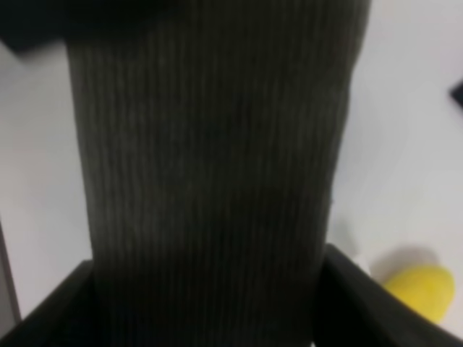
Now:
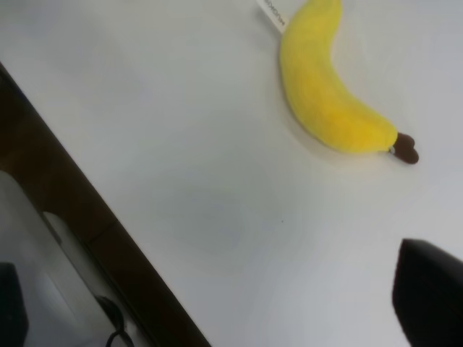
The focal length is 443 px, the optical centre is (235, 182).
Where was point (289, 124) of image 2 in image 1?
out of view
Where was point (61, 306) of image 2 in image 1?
out of view
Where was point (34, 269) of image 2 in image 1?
out of view
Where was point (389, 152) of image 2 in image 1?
out of view
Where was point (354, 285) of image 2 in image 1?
out of view
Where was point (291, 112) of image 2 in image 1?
out of view
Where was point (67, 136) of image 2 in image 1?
out of view
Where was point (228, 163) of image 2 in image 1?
out of view
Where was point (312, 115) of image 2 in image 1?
out of view
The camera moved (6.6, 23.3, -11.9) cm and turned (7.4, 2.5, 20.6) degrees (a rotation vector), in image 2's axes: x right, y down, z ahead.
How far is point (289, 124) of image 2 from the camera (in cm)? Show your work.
Same point in image 1: out of view, so can't triangulate
Estimated depth ≈ 37.8 cm
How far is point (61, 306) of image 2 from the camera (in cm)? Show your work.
Same point in image 1: out of view, so can't triangulate
Estimated depth ≈ 50.8 cm
